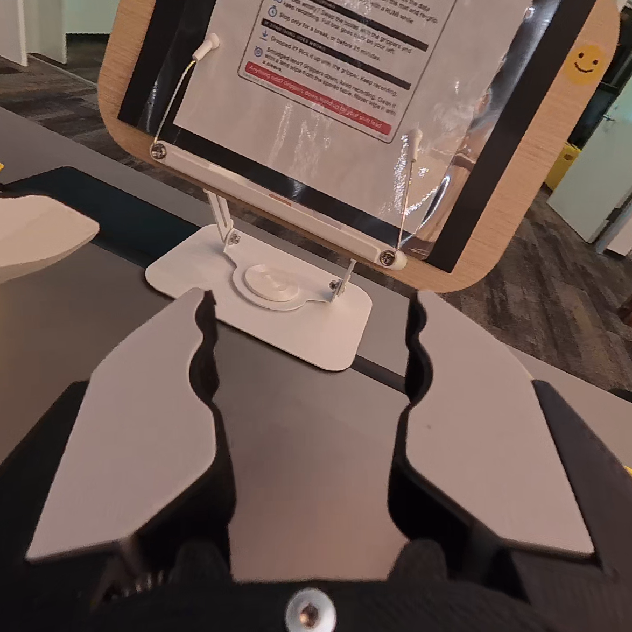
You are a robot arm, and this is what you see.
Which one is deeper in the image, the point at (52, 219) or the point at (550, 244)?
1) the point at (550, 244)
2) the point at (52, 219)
1)
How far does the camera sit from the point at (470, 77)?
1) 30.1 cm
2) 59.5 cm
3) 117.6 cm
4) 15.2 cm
1)
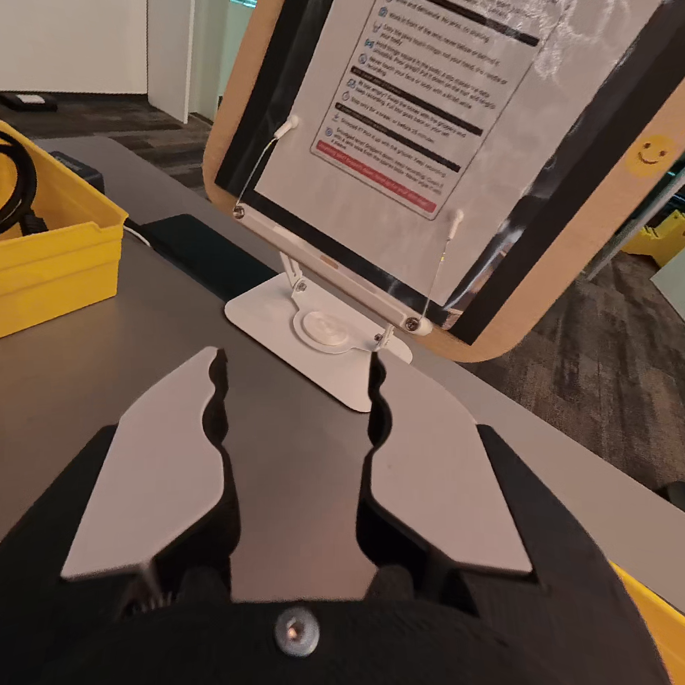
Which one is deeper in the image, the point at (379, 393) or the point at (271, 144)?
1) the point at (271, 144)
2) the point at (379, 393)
1)
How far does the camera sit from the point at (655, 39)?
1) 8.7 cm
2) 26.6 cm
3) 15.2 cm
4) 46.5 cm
2)
